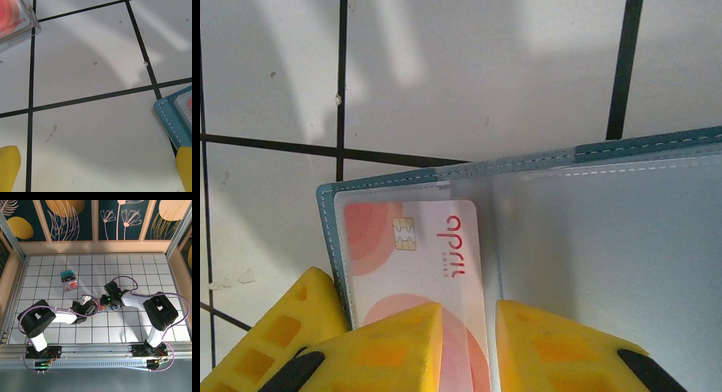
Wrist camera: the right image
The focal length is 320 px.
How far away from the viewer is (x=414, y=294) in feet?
0.372

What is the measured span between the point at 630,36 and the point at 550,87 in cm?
2.3

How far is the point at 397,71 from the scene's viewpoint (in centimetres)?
11.4

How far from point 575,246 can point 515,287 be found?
0.072ft

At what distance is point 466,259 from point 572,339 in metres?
0.042

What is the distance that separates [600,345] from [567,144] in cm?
5.3

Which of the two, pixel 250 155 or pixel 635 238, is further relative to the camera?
pixel 250 155

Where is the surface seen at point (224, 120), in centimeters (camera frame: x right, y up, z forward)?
(-12.0, 4.0, 16.2)

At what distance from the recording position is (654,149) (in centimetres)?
8.1

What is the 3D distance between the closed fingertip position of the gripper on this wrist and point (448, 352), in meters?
0.025

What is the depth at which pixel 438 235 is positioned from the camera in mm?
106

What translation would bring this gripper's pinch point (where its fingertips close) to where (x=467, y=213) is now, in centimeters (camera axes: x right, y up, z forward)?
(0.0, 3.0, 0.9)

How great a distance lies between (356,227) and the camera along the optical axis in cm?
12.2

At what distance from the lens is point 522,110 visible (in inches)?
3.81

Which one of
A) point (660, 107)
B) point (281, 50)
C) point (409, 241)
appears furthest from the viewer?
point (281, 50)

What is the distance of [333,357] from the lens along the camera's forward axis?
0.063 m

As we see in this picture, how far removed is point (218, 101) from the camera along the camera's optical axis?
0.534 ft

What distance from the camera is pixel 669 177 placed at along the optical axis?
77mm

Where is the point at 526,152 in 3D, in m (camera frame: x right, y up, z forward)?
(0.020, 0.014, 0.097)

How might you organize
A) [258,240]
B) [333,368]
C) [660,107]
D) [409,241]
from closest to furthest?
[333,368], [660,107], [409,241], [258,240]

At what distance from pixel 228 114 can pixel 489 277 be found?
15.5cm

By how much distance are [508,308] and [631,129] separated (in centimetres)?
5.7

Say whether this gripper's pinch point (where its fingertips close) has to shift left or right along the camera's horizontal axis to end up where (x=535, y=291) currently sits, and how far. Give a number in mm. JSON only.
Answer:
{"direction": "right", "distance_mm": 19}

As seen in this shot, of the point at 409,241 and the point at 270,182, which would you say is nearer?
the point at 409,241

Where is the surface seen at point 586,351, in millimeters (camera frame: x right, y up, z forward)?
(25, -31, 64)

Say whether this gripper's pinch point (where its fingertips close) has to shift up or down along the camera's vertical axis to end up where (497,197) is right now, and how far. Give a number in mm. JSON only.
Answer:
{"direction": "up", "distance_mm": 35}

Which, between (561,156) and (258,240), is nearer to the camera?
(561,156)
